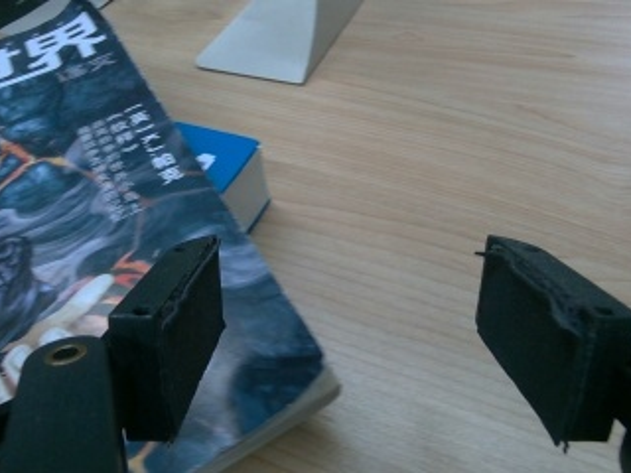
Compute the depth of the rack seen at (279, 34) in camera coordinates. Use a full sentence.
From the viewpoint of this photo, the rack seen at (279, 34) is 300 mm away.
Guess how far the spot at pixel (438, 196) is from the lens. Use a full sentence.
From the lens, the spot at pixel (438, 196) is about 207 mm away.
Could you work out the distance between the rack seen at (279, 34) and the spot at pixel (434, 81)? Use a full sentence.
The segment joining the rack seen at (279, 34) and the spot at pixel (434, 81) has a length of 117 mm.
